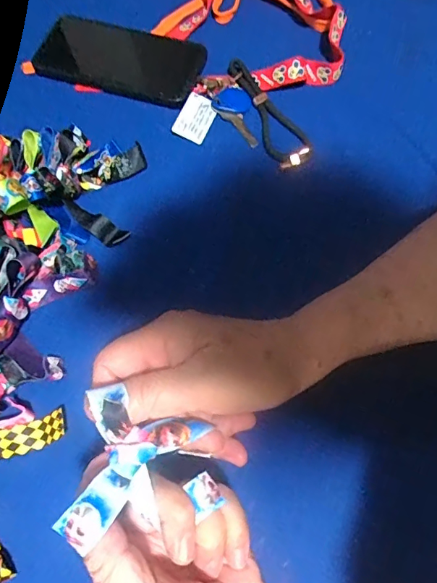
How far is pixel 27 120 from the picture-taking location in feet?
1.478

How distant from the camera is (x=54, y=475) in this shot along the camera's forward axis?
12.42 inches

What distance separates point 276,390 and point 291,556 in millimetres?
124

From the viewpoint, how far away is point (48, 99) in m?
0.448

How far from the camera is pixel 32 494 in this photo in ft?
1.018

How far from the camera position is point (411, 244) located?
0.304 meters

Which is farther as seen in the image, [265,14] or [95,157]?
[265,14]

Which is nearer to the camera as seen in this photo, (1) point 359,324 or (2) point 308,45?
(1) point 359,324

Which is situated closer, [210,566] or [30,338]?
[210,566]

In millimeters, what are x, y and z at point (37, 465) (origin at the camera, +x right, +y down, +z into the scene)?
(-127, 122, 317)

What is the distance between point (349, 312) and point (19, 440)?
242mm

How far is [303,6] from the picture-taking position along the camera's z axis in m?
0.460

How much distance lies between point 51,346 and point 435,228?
11.65 inches

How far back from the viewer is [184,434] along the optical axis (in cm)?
25.2

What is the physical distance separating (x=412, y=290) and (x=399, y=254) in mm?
29

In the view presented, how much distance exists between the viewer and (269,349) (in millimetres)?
250

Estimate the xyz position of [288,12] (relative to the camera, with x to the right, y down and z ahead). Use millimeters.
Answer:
(74, -295, 479)

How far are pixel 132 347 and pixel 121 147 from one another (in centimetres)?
21.7

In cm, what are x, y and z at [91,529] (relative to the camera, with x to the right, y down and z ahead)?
(-5.9, 11.0, 21.0)

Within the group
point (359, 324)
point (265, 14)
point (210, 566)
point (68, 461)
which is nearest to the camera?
point (210, 566)

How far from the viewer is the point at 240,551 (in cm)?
24.8

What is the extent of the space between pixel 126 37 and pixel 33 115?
0.123 meters

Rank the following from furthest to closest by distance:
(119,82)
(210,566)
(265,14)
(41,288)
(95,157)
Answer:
(265,14) > (119,82) > (95,157) > (41,288) > (210,566)
